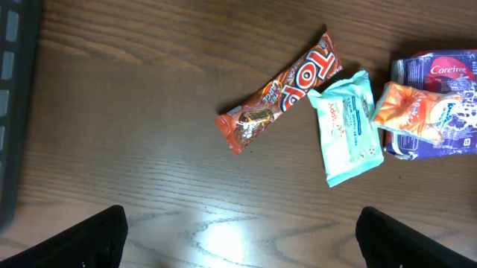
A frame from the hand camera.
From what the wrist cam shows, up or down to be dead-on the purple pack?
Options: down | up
up
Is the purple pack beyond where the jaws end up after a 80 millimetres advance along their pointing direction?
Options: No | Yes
Yes
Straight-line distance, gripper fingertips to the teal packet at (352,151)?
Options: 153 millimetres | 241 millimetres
241 millimetres
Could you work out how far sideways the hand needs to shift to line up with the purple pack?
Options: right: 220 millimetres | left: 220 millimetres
right: 220 millimetres
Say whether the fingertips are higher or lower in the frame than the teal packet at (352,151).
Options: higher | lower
lower
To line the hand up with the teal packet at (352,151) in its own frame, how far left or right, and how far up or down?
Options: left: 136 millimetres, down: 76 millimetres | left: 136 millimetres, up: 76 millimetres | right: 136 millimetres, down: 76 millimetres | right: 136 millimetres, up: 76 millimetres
right: 136 millimetres, down: 76 millimetres
